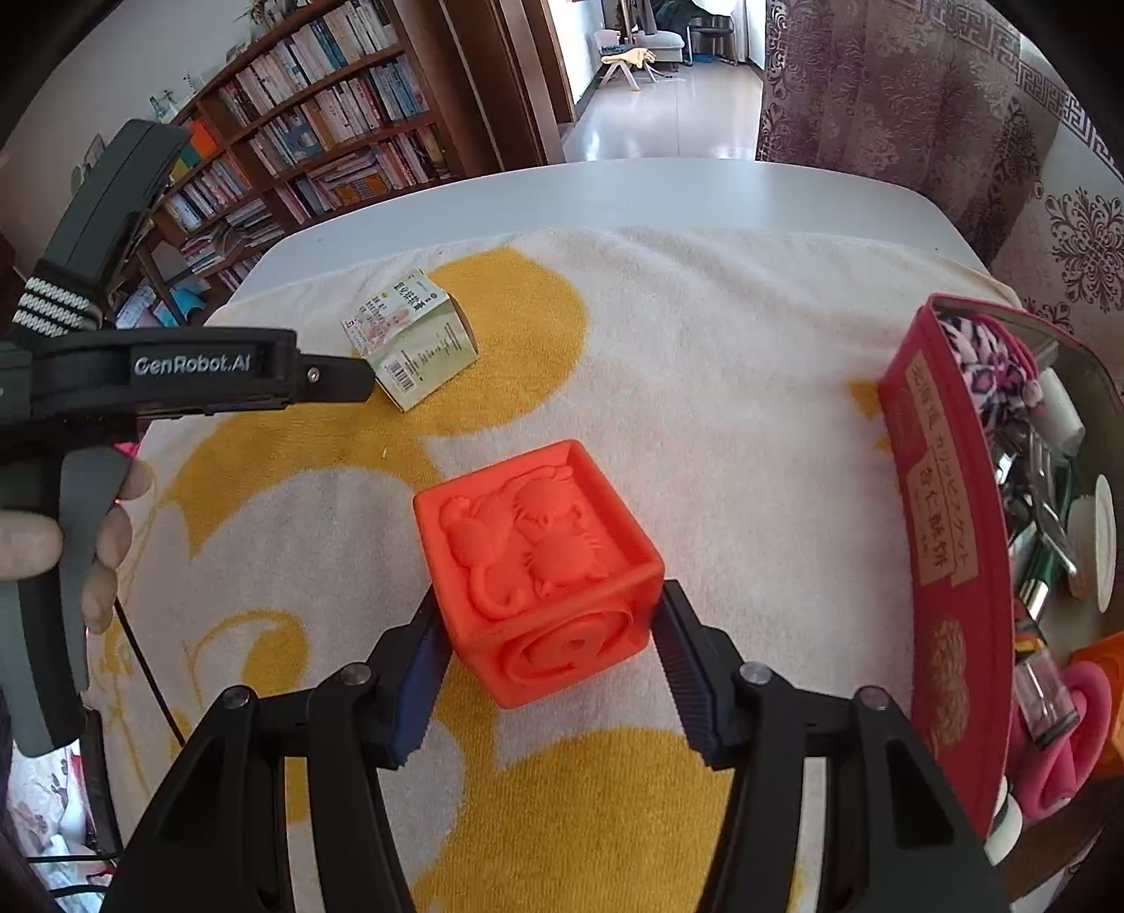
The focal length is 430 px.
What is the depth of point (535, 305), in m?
0.23
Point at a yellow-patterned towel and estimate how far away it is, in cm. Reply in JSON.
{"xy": [716, 369], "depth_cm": 18.6}
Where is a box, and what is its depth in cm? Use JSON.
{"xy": [412, 331], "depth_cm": 18.1}
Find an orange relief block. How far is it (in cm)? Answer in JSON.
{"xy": [548, 578], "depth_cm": 10.1}
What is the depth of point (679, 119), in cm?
175.4
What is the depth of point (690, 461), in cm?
16.9
